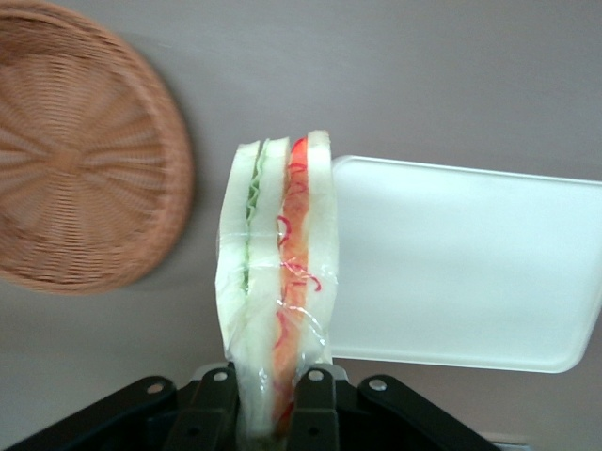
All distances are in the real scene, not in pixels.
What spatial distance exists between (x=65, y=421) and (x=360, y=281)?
0.395m

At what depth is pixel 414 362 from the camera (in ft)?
1.639

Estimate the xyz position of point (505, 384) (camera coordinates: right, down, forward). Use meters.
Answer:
(0.287, 0.219, 0.514)

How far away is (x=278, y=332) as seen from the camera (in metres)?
0.124

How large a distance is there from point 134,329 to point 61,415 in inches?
7.36

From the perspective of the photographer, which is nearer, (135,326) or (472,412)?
(135,326)

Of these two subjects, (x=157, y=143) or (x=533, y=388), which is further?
(x=533, y=388)

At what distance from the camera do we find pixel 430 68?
0.398 meters

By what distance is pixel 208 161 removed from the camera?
421 millimetres

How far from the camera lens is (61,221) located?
0.428 metres

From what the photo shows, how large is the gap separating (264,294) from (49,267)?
1.326 ft

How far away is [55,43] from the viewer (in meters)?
0.362

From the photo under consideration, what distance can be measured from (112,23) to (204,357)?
0.415 meters

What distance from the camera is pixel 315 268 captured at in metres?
0.135

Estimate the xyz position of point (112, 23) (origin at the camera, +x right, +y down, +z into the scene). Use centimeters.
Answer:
(-20.1, -21.7, 38.1)

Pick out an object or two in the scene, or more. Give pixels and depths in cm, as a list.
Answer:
- sandwich (278, 282): 13.3 cm
- tray (461, 264): 46.0 cm
- basket (81, 151): 40.5 cm

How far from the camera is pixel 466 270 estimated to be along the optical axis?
0.462 m

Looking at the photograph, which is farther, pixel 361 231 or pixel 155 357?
pixel 155 357
